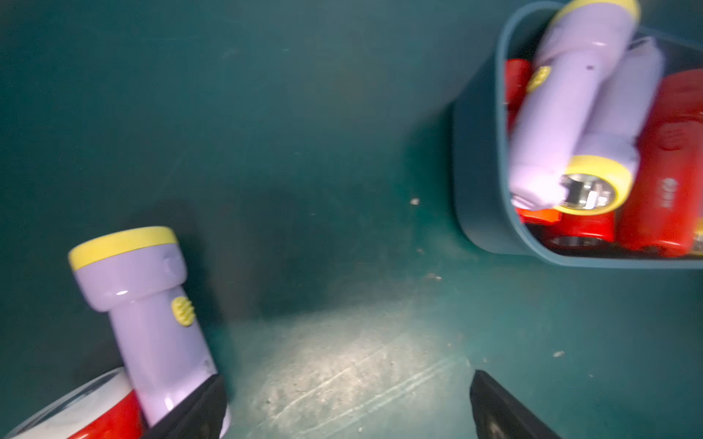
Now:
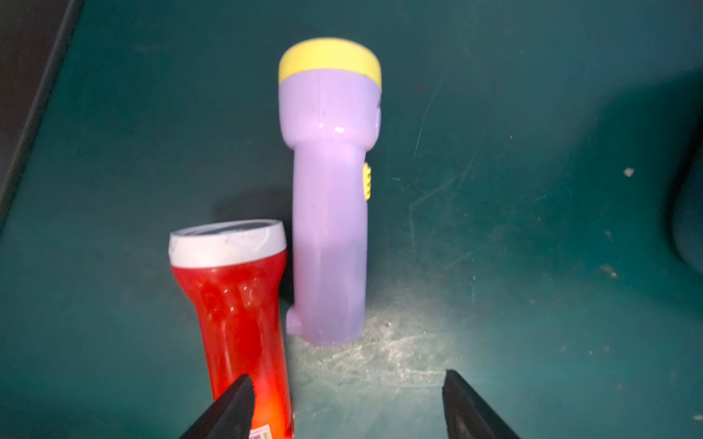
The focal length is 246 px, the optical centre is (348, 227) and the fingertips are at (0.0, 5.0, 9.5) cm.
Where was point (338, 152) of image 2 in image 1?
[146, 303]
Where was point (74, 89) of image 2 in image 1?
out of view
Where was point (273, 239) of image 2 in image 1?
[105, 396]
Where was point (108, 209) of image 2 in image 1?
out of view
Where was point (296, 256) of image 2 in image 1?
[136, 398]
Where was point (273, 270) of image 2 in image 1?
[118, 418]
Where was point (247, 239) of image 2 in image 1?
[71, 414]
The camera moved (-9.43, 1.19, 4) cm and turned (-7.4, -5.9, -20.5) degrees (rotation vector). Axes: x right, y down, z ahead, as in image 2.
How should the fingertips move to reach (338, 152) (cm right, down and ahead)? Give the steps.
In image 1: (146, 303)
Lens distortion: small
Without the rotation = (146, 303) rotated by (7.4, 5.9, 20.5) degrees = (180, 202)
Shift in x = 180 - 338 = -158 px
Pixels from centre = 180 - 348 = -168 px
Depth = (focal length * move right - pixels from centre * move ahead) / shift = (246 * (-9.43) - (-168) * 4) / (-158) = (-2319.78 - (-672)) / (-158) = -1647.78 / (-158) = 10.4 cm
Right of the camera: about -0.4 cm
Down from the camera: about -3.0 cm
Offset = (right, down, depth) - fingertips = (-0.4, -3.0, 10.4) - (0.0, 5.0, 9.5) = (-0.4, -8.0, 0.9) cm
If I closed now, would that point be between the fingertips? no
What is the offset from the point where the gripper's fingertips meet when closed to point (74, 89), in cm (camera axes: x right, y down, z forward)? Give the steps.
In image 1: out of view, so can't triangulate
Depth by eye: about 12.2 cm
Right of the camera: about -13.6 cm
Down from the camera: about -6.5 cm
Offset = (right, down, depth) - fingertips = (-13.6, -6.5, 12.2) - (0.0, 5.0, 9.5) = (-13.6, -11.5, 2.7) cm
If I closed now, would that point be between the fingertips? no
